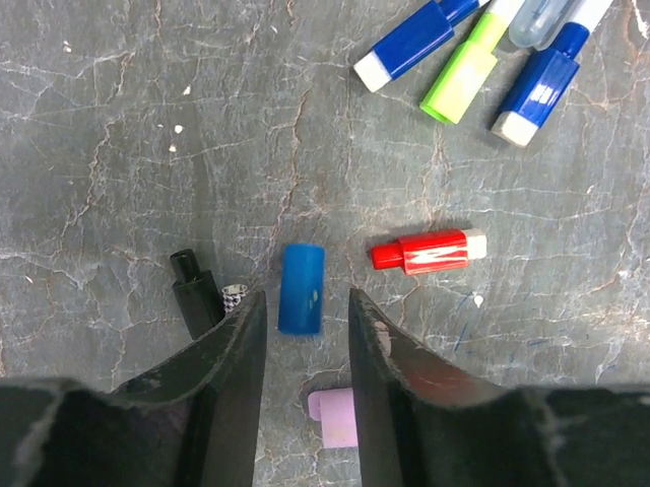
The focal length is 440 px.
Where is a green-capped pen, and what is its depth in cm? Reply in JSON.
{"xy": [471, 63], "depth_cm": 14.0}
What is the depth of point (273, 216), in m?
0.17
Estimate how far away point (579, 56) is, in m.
0.15
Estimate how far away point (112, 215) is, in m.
0.16
